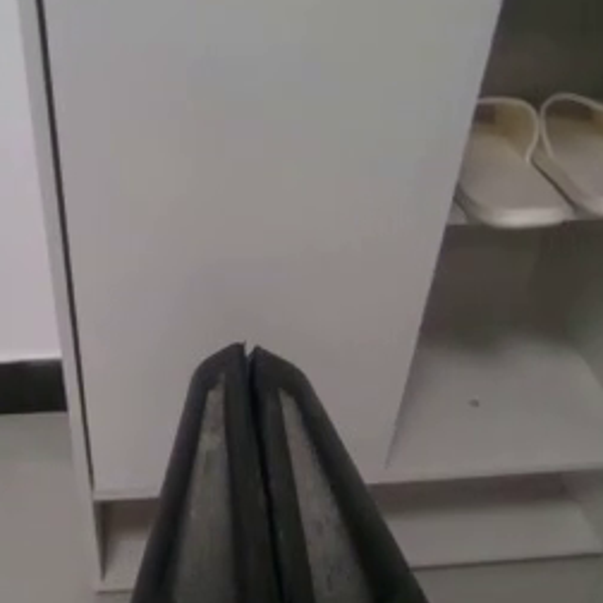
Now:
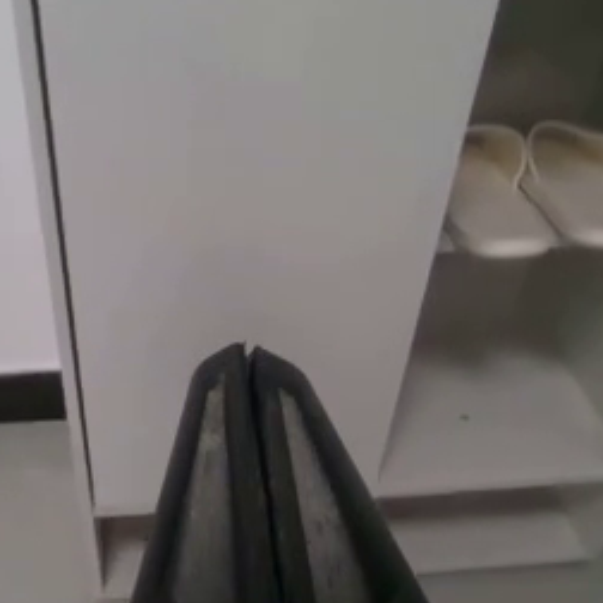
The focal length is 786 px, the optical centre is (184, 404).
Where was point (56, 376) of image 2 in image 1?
[57, 365]
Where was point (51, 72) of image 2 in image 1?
[47, 17]
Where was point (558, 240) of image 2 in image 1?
[573, 212]
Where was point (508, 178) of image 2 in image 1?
[520, 152]
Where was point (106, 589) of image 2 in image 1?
[106, 580]
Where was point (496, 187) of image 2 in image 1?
[507, 161]
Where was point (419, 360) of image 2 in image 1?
[427, 346]
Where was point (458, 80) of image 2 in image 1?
[471, 31]
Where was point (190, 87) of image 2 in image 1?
[192, 35]
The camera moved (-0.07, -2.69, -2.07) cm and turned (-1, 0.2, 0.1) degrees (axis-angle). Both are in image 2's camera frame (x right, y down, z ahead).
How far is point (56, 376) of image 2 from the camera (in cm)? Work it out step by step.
Same point in image 1: (57, 365)
Lens distortion: small
Without the rotation = (57, 365) rotated by (1, -0.2, -0.1) degrees = (54, 351)
Disparity in y = 351 − 376 = -25 px
Pixels from centre = 351 − 404 = -53 px
Depth = (focal length × move down − pixels from centre × move ahead) ÷ disparity = (786 × (-2.69) − (-53) × (-2.07)) ÷ (-25) = (-2114.34 − 109.71) ÷ (-25) = -2224.05 ÷ (-25) = 89.0 cm
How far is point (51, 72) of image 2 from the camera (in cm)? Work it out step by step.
Same point in image 1: (47, 17)
Lens distortion: small
Without the rotation = (47, 17) rotated by (1, -0.2, -0.1) degrees = (42, 0)
Disparity in y = 0 − 72 = -72 px
Pixels from centre = 0 − 404 = -404 px
Depth = (focal length × move down − pixels from centre × move ahead) ÷ disparity = (786 × (-2.69) − (-404) × (-2.07)) ÷ (-72) = (-2114.34 − 836.28) ÷ (-72) = -2950.62 ÷ (-72) = 41.0 cm
